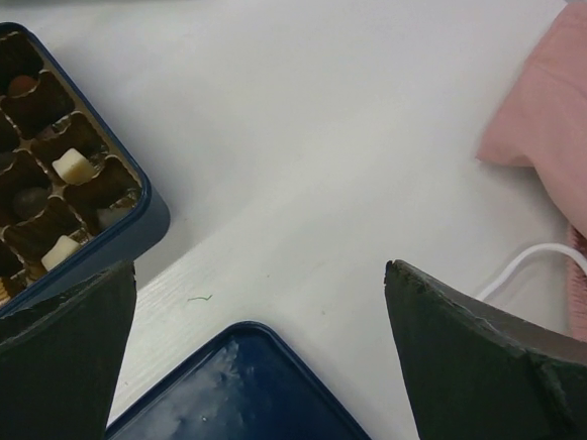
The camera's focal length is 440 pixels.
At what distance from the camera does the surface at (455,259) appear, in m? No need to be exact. 0.31 m.
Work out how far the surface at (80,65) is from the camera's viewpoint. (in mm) 350 mm.
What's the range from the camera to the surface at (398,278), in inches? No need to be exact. 5 in.
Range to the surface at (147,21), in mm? 366 mm.
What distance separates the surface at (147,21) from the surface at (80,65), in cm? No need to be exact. 7 cm.
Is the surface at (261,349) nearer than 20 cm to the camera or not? No.
